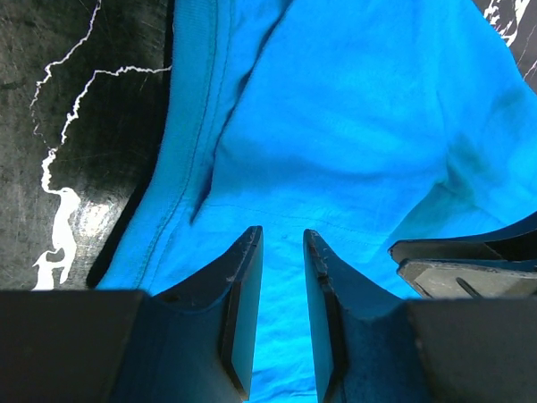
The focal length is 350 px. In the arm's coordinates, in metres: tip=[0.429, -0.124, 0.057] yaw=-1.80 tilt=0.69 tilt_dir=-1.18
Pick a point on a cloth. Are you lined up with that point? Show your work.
Cloth: at (358, 110)
Spot straight below the gripper: (246, 204)
Gap right in the picture ~ 0.070 m
Gap up in the picture ~ 0.038 m
Picture right, in the arm's axes = (cos(yaw), sin(yaw)) = (cos(-1.80), sin(-1.80)) = (-0.227, -0.974)
Picture up, in the arm's axes = (-sin(yaw), cos(yaw)) = (0.974, -0.227)
Move = gap right * picture right + gap up * picture up = 0.070 * (-0.227, -0.974) + 0.038 * (0.974, -0.227) = (0.021, -0.077) m
Goal = tip + move = (0.429, -0.124) + (0.021, -0.077) = (0.450, -0.201) m
Length of the move = sqrt(0.021**2 + (-0.077)**2) = 0.080 m
Lined up (within 0.02 m)? 0.080 >= 0.02, so no
